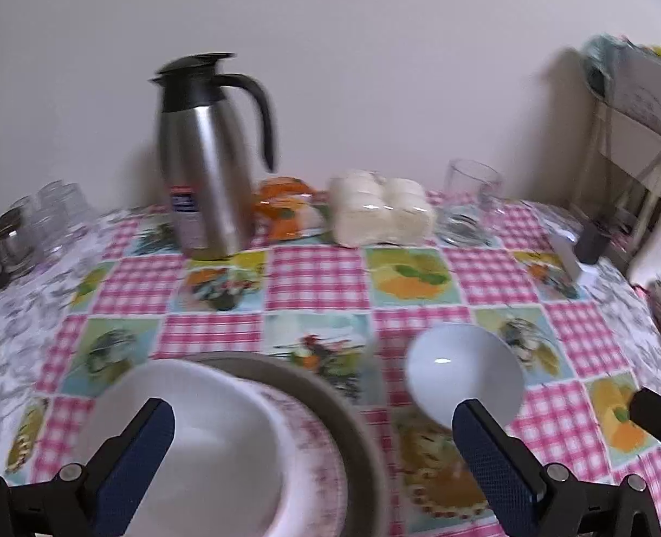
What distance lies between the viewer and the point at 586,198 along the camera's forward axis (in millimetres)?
634

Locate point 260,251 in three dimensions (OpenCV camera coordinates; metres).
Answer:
(-0.098, -0.025, 0.464)

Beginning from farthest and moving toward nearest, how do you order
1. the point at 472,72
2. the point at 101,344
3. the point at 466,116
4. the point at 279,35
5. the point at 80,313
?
the point at 466,116 → the point at 472,72 → the point at 279,35 → the point at 80,313 → the point at 101,344

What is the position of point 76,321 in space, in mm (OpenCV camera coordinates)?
(-339, 61, 347)

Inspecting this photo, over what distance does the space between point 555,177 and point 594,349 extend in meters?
0.467

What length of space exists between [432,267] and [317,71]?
37.1 cm

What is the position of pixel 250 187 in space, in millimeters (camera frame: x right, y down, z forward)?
(-109, -114, 442)

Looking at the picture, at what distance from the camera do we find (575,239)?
48.2 cm

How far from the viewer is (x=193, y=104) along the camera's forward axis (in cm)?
33.4

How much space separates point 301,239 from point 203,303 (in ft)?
0.562

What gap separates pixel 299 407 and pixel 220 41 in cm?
55.3

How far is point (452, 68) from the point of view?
1.627 feet

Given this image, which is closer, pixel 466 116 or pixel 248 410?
pixel 248 410

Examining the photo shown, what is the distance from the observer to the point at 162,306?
374 millimetres

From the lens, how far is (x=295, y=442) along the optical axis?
22.5 cm

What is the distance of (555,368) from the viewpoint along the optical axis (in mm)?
315

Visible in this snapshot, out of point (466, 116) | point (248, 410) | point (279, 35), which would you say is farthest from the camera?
point (466, 116)

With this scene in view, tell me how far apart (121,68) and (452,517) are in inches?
30.47

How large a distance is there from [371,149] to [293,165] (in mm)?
145

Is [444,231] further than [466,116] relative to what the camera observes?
No

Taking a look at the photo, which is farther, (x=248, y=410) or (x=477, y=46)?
(x=477, y=46)

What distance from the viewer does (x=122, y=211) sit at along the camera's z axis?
567 millimetres

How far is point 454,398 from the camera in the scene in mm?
279
